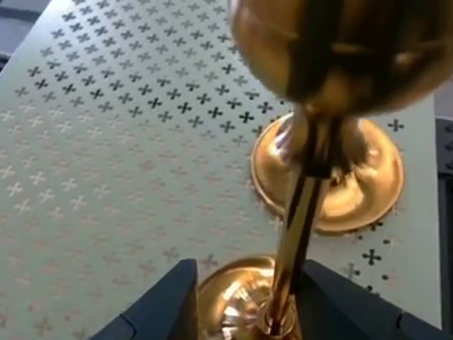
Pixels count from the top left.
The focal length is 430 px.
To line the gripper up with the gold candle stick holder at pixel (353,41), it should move 1cm to the right and 6cm up.
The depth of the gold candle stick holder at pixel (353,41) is 6cm.
